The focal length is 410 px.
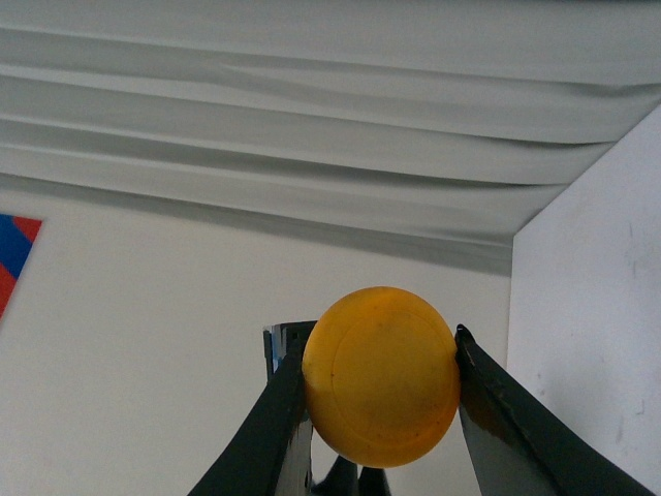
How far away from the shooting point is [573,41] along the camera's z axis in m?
0.388

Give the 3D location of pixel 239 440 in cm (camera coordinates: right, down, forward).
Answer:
(-1.5, 3.1, 6.8)

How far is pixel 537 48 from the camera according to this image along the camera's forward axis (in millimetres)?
398

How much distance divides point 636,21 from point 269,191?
58.9 cm

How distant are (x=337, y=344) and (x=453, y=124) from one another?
51.0 centimetres

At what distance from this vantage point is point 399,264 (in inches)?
34.50

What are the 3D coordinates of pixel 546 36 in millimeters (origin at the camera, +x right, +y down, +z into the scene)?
(204, -205, 385)

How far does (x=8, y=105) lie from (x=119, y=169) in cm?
19.5

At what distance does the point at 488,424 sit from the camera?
0.259 feet

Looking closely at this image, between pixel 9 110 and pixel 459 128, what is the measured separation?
2.289 feet

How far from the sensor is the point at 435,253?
2.896 feet

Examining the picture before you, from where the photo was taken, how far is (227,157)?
694 millimetres

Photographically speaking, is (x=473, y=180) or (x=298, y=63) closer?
(x=298, y=63)

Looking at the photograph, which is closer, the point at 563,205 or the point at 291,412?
the point at 291,412

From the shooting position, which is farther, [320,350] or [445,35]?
[445,35]

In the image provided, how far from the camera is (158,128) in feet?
2.093

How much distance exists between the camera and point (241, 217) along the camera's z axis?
916mm

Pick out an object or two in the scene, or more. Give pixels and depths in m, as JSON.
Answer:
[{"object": "yellow button", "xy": [382, 377], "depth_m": 0.086}]
